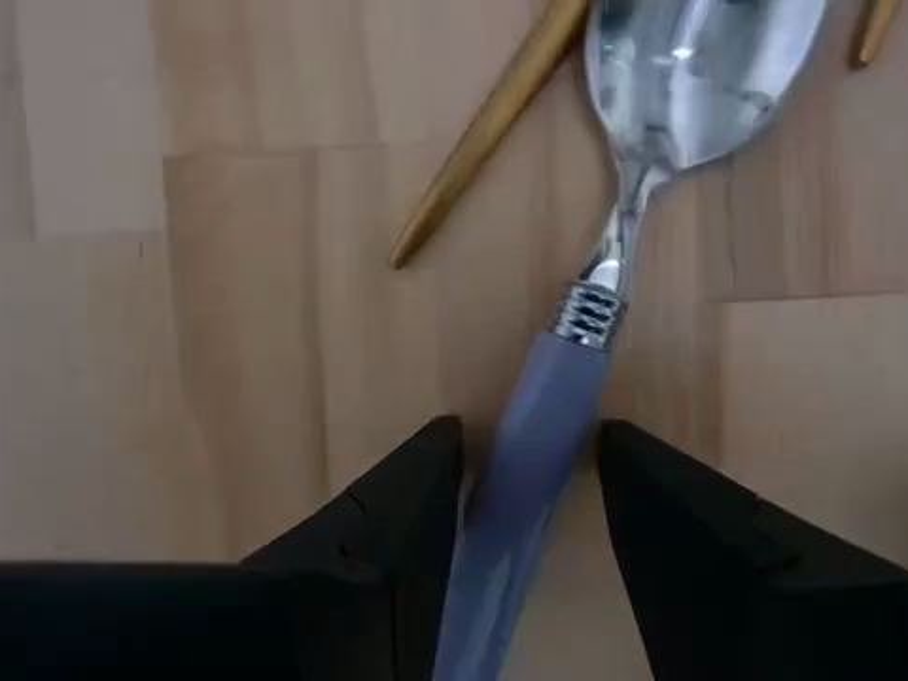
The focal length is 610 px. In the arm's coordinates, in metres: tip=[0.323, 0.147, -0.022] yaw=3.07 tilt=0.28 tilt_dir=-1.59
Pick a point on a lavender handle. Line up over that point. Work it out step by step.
Lavender handle: at (553, 405)
Spot straight below the gripper: (541, 452)
Error right in the image ≈ 0.001 m
Error up in the image ≈ 0.010 m
Image right, in the arm's axes = (cos(yaw), sin(yaw)) = (cos(3.07), sin(3.07)) = (-0.997, 0.072)
Image up, in the arm's axes = (-sin(yaw), cos(yaw)) = (-0.072, -0.997)
Move = error right × image right + error up × image up = 0.001 × (-0.997, 0.072) + 0.010 × (-0.072, -0.997) = (-0.002, -0.010) m
Goal = tip + move = (0.323, 0.147) + (-0.002, -0.010) = (0.321, 0.137) m
Distance to move = √((-0.002)² + (-0.010)²) = 0.010 m
Lined up before the move (within 0.02 m)? 0.010 < 0.02, so yes
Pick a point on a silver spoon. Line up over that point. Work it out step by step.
Silver spoon: at (693, 59)
Spot straight below the gripper: (541, 452)
Error right in the image ≈ 0.022 m
Error up in the image ≈ 0.063 m
Image right, in the arm's axes = (cos(yaw), sin(yaw)) = (cos(3.07), sin(3.07)) = (-0.997, 0.072)
Image up, in the arm's axes = (-sin(yaw), cos(yaw)) = (-0.072, -0.997)
Move = error right × image right + error up × image up = 0.022 × (-0.997, 0.072) + 0.063 × (-0.072, -0.997) = (-0.026, -0.061) m
Goal = tip + move = (0.323, 0.147) + (-0.026, -0.061) = (0.297, 0.086) m
Distance to move = √((-0.026)² + (-0.061)²) = 0.066 m
Lined up before the move (within 0.02 m)? 0.066 ≥ 0.02, so no
